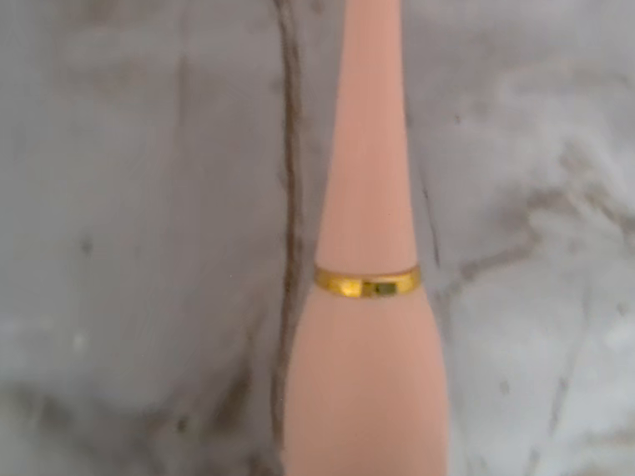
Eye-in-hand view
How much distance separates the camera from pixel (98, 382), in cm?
Approximately 9.1 centimetres.

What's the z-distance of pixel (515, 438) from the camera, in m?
Approximately 0.114 metres.

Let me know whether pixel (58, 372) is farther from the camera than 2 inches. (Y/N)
Y.

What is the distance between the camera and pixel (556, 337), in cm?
Approximately 11.0 centimetres.

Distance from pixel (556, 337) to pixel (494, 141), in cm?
Approximately 4.1 centimetres.

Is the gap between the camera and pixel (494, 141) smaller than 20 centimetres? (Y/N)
Y.

